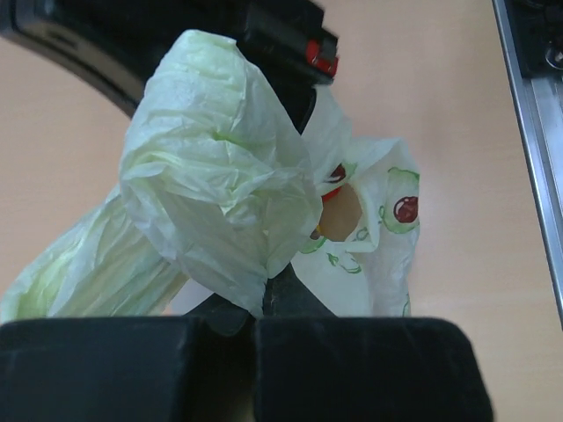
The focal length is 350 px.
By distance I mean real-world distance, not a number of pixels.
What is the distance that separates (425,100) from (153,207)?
35.3 centimetres

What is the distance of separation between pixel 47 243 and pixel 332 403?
448 mm

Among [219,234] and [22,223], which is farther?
[22,223]

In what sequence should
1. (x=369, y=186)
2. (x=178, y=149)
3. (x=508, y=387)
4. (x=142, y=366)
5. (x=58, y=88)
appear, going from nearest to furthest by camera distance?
(x=142, y=366), (x=178, y=149), (x=369, y=186), (x=508, y=387), (x=58, y=88)

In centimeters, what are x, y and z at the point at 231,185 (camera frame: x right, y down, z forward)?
(-1.4, -0.8, 9.1)

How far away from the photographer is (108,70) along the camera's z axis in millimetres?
111

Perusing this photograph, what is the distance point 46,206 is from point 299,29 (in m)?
0.39

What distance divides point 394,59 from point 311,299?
36.5 cm

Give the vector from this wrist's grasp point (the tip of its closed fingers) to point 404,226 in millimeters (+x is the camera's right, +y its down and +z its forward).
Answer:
(94, -9, 103)

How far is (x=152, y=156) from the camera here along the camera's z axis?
3.46 inches

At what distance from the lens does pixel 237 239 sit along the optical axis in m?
0.10

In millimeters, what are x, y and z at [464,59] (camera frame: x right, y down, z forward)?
(194, -169, 367)

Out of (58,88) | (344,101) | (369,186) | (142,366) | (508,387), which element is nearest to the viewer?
(142,366)

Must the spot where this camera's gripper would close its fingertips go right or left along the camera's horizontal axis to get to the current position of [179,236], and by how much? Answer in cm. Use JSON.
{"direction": "left", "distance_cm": 2.1}

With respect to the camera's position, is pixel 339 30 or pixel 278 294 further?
pixel 339 30

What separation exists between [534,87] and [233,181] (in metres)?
0.40

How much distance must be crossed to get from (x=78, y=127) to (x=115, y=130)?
0.05 meters

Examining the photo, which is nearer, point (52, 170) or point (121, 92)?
point (121, 92)

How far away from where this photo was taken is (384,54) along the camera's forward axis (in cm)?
37.9

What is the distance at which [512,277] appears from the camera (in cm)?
32.0

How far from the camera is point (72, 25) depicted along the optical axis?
94mm

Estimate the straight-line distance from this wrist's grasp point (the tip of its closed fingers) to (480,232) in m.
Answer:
0.27

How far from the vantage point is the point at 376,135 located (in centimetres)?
36.2

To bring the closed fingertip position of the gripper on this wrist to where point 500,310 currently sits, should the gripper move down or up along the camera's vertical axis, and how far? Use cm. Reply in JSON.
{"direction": "down", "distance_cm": 7.2}

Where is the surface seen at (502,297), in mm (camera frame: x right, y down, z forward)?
(204, 76, 318)

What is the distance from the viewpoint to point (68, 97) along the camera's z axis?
0.42m

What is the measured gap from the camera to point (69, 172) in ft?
1.31
